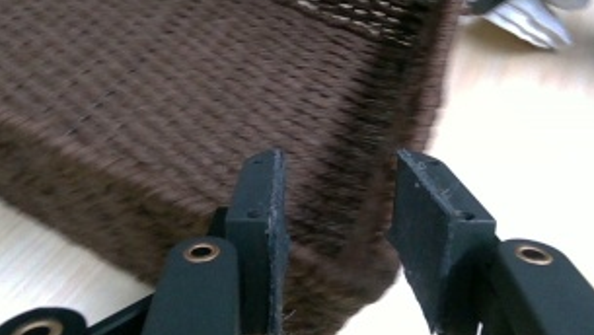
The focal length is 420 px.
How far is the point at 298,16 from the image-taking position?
13.43 inches

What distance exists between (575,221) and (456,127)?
10.2 cm

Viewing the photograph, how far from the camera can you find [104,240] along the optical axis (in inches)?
8.02

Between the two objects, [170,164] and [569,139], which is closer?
[170,164]

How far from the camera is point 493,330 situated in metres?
0.07

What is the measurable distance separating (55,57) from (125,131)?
8.2 centimetres

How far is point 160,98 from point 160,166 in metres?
0.05

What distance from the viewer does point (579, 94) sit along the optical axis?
35.6cm

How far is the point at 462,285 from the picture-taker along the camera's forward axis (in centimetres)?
7.7

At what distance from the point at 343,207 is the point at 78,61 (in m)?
0.20

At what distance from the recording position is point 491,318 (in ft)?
0.24

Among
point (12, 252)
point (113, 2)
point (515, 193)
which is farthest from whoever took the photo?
point (113, 2)

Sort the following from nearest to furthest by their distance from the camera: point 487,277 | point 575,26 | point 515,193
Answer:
point 487,277 → point 515,193 → point 575,26

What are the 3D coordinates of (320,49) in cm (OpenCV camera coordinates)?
(1.8, -9.1, 32.4)

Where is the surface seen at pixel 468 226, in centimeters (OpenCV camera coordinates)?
(3.0, 1.0, 7.4)

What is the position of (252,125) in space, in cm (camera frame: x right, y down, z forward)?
(-2.9, -2.8, 27.8)

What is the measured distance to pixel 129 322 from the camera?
6.3cm

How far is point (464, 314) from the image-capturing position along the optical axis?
79 millimetres

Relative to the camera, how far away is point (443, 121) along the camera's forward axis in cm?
31.8

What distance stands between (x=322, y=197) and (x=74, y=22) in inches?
8.72

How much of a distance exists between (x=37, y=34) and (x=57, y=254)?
163 millimetres

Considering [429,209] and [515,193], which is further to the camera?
[515,193]
